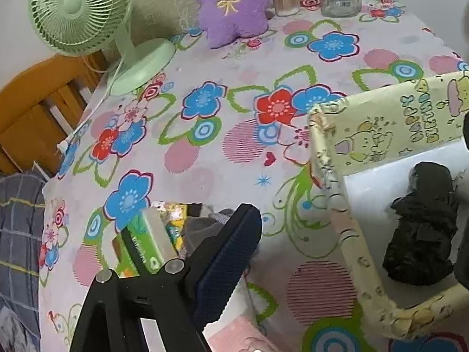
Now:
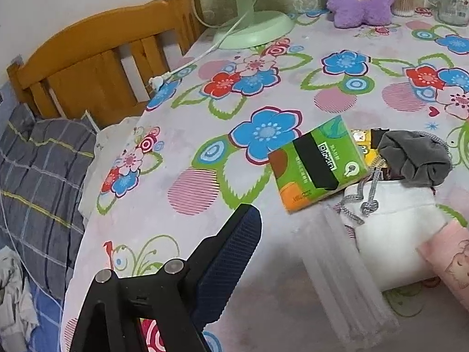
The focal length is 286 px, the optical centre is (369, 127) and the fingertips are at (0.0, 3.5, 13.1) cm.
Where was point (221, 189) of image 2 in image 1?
[101, 264]
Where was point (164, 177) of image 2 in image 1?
[71, 251]
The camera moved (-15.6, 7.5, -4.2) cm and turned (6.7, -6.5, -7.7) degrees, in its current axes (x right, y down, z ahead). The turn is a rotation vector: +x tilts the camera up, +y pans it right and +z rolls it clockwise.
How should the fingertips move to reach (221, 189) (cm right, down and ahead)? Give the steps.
In image 1: (101, 264)
Lens distortion: too large to triangulate
Depth by eye ≈ 24.1 cm
Right of the camera ≈ -14.0 cm
Down from the camera ≈ 5.9 cm
Offset = (right, down, depth) − fingertips = (-14.0, 5.9, 24.1) − (0.0, 3.5, 13.1) = (-14.0, 2.4, 11.0) cm
Between the fingers? no
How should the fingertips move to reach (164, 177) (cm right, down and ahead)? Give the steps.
In image 1: (71, 251)
Lens distortion: too large to triangulate
Depth by eye ≈ 24.4 cm
Right of the camera ≈ -21.9 cm
Down from the camera ≈ 5.3 cm
Offset = (right, down, depth) − fingertips = (-21.9, 5.3, 24.4) − (0.0, 3.5, 13.1) = (-21.9, 1.8, 11.3) cm
Between the fingers? no
